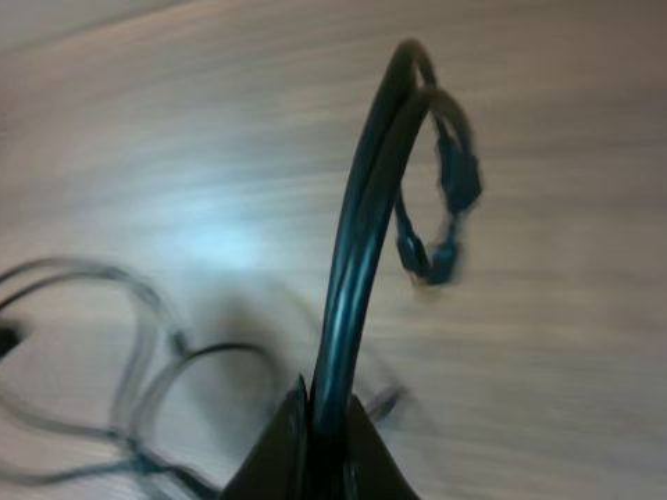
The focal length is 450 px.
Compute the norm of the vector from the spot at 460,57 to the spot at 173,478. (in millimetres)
The distance of the spot at 460,57 from the spot at 173,478 is about 496 millimetres.
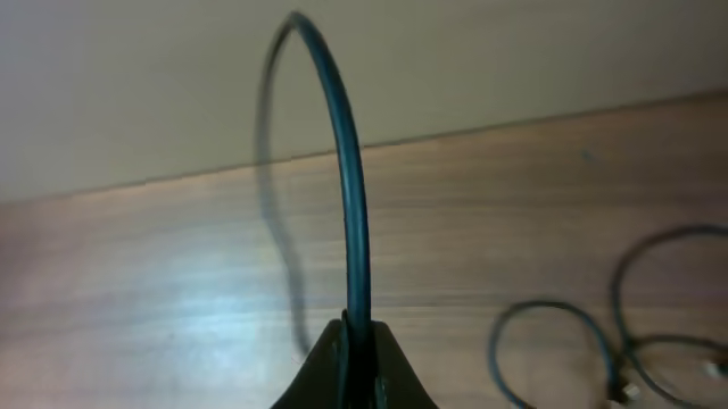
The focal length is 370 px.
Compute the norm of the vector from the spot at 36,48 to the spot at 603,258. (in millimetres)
The distance of the spot at 36,48 from the spot at 603,258 is about 659 millimetres.
